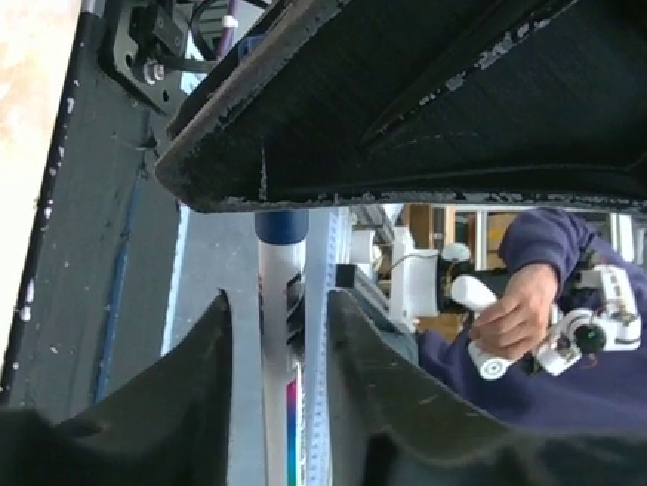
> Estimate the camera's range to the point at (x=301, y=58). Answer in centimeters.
about 9.7 centimeters
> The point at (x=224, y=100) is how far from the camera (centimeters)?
about 10.1 centimeters
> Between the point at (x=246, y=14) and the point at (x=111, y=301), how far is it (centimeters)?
about 25.4 centimeters
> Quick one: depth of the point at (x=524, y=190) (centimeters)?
about 10.9 centimeters
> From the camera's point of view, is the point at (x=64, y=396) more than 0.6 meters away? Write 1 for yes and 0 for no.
0
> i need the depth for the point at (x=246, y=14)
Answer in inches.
about 18.6 inches
